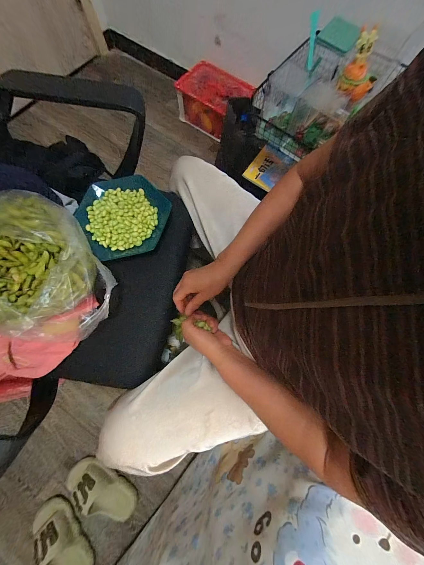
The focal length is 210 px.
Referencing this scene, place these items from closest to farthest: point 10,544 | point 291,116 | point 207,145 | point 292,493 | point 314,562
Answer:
point 314,562
point 292,493
point 291,116
point 10,544
point 207,145

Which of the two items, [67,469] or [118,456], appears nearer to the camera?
[118,456]

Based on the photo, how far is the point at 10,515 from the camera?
67.8 cm

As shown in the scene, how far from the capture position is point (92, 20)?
0.99 meters

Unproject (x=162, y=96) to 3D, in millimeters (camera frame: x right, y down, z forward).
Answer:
(-254, -958, 1094)

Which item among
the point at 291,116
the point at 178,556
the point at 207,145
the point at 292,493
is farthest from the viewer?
the point at 207,145

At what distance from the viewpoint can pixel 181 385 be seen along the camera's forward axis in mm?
382

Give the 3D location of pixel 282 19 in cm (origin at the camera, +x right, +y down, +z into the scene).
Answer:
(19.1, -71.7, 57.8)

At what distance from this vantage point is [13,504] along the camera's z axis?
0.69 metres

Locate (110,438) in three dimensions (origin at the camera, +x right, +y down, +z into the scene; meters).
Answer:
(-0.157, 0.242, 0.330)

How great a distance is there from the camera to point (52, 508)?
66.6 centimetres

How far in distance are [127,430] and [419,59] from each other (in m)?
0.54

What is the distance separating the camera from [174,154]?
106.2 cm

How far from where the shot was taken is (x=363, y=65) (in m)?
0.35

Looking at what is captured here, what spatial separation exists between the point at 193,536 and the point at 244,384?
416 millimetres

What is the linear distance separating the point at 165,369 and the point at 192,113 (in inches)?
45.12

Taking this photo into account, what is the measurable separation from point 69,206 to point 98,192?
0.07 m

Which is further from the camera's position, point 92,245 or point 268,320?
point 92,245

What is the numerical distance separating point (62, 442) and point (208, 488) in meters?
0.55

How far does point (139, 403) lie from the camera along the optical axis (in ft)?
1.16

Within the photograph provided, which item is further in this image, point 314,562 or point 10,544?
point 10,544

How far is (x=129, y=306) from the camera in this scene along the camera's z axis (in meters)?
0.51

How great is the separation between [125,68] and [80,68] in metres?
0.23
